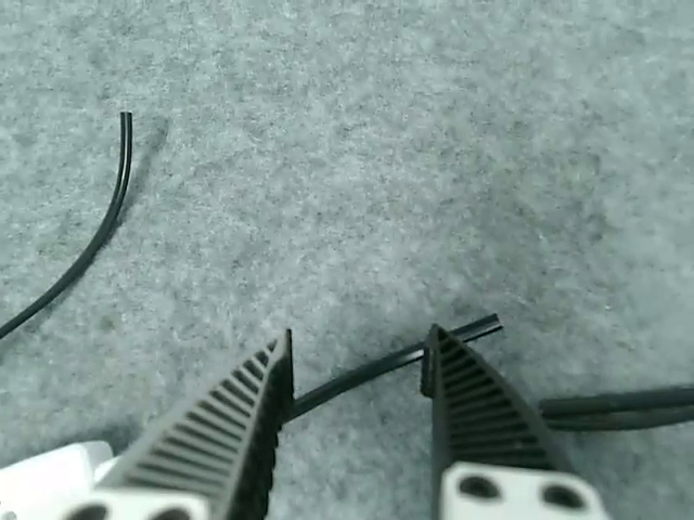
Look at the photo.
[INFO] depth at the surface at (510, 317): 17.3 cm.
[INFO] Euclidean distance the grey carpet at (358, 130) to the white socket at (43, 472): 16.1 cm.
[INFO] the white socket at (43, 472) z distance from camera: 14.9 cm.
